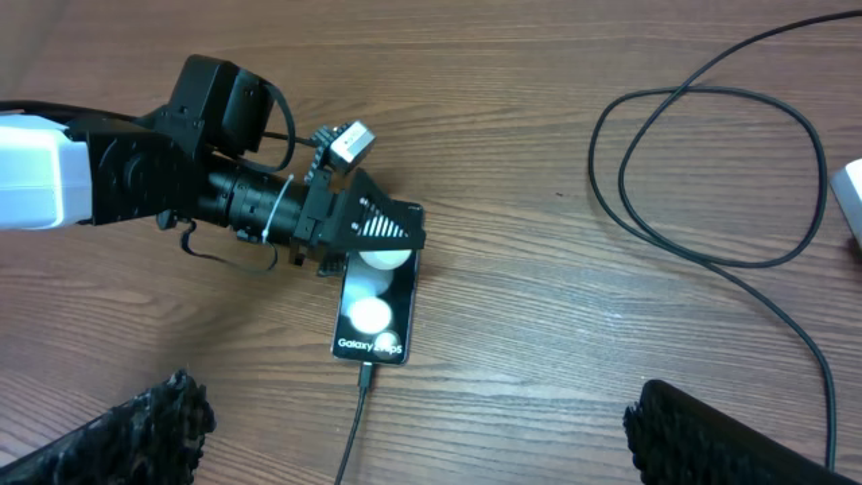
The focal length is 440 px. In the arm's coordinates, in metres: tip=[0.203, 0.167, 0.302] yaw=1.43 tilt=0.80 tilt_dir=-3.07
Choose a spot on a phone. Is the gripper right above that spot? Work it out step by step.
Phone: pixel (379, 290)
Going straight down, the gripper lands at: (507, 402)
Gap right in the picture ≈ -0.116 m
Gap up in the picture ≈ 0.102 m
Picture right, in the arm's axes = (cos(yaw), sin(yaw)) = (cos(1.43), sin(1.43)) = (0.140, 0.990)
Picture up, in the arm's axes = (-sin(yaw), cos(yaw)) = (-0.990, 0.140)
Move = gap right × picture right + gap up × picture up = -0.116 × (0.140, 0.990) + 0.102 × (-0.990, 0.140) = (-0.117, -0.101) m
New position = tip + move = (0.203, 0.167) + (-0.117, -0.101) = (0.086, 0.066) m
Distance to move = √((-0.117)² + (-0.101)²) = 0.155 m
Lined up (within 0.02 m)? 0.155 ≥ 0.02, so no
